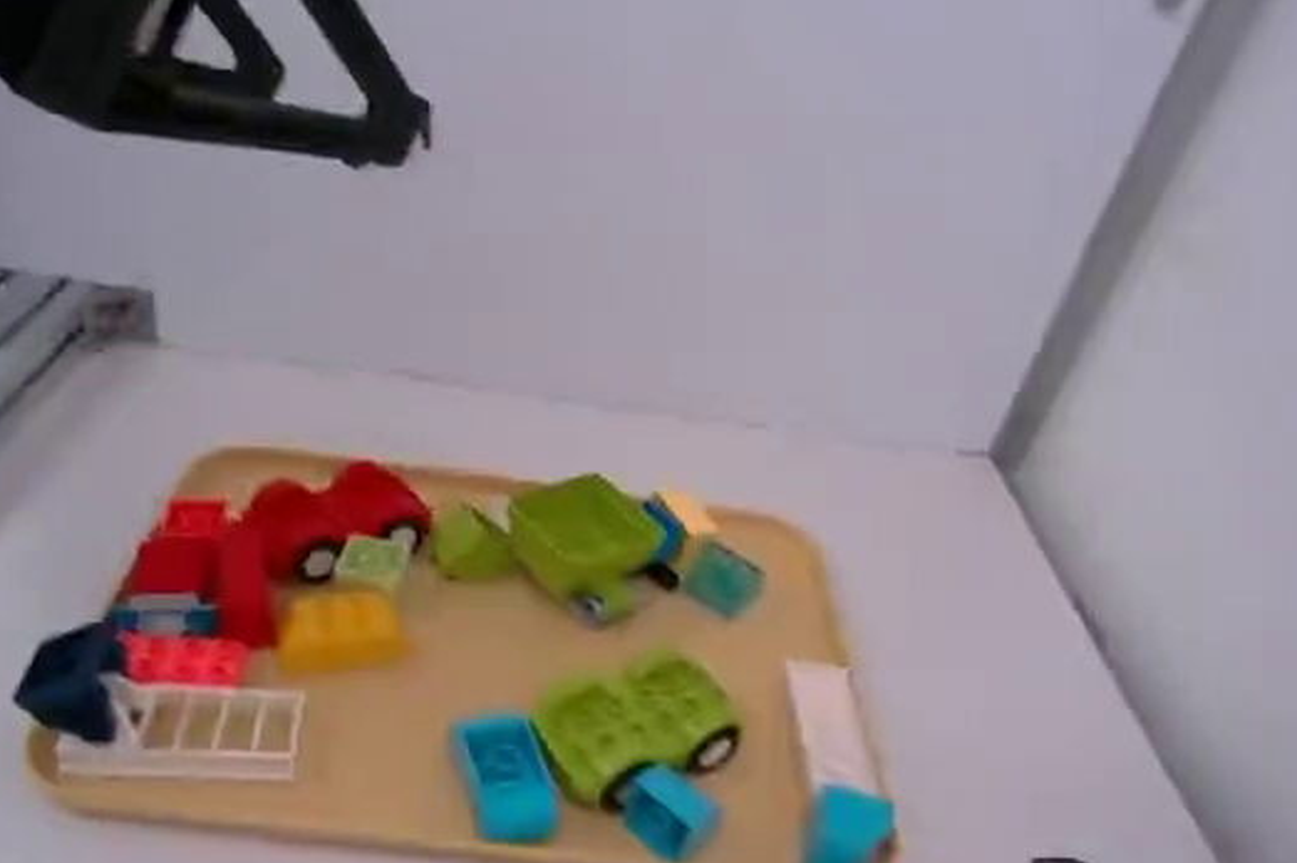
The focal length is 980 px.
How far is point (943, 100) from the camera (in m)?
0.584
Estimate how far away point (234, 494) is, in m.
0.570
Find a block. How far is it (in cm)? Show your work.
Position in the image: (673, 817)
Edges: (631, 786), (704, 842)
Size in pixels = sqrt((704 - 631)**2 + (842 - 786)**2) = 92 px
Real size ~ 3.8 cm
Depth = focal length * real size / size in pixels = 980 * 3.8 / 92 = 40.5 cm
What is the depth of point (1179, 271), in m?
0.583
